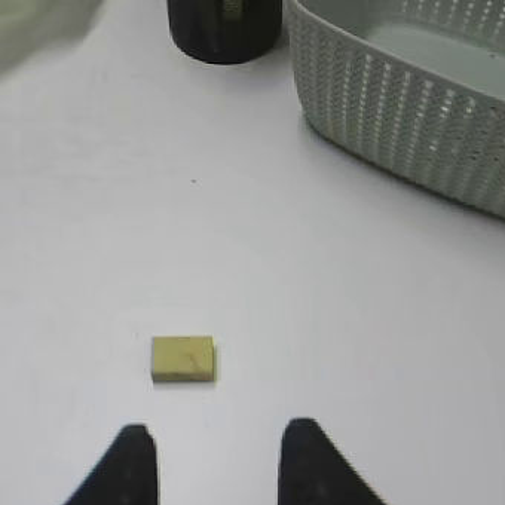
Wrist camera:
1. Looking at the eraser, how wide is it?
about 1.3 inches
2. Say the depth of the eraser.
about 13.9 inches
